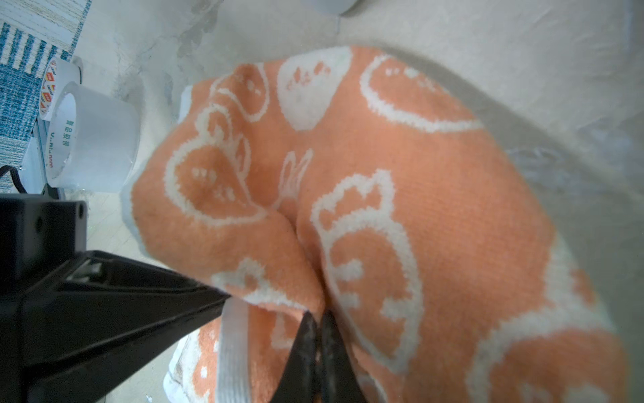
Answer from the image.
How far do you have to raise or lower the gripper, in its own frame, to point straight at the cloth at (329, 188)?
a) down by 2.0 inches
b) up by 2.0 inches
b
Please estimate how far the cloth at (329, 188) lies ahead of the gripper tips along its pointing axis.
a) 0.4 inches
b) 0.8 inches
b
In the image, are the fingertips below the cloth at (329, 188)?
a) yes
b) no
a
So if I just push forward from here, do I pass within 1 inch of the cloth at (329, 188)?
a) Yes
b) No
b
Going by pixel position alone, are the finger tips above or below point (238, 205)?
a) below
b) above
a
